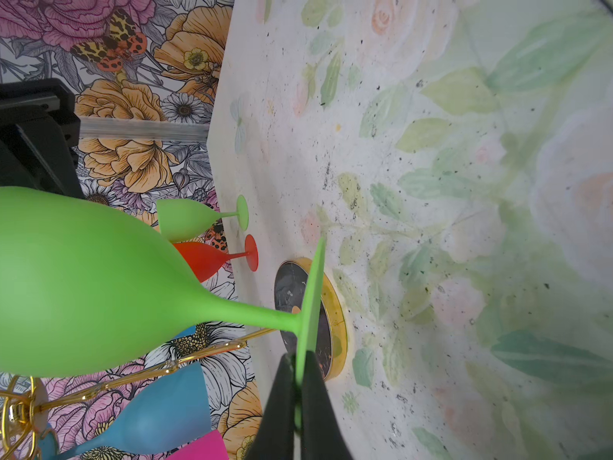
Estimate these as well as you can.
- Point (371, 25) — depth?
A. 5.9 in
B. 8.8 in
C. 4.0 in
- B
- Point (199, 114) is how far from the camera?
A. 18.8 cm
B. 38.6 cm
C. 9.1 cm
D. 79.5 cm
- D
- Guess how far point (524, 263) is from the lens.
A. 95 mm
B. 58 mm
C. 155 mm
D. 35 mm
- C
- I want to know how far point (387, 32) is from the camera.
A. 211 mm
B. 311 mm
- A
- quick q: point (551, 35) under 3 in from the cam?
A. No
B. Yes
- A
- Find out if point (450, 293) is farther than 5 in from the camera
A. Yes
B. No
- A
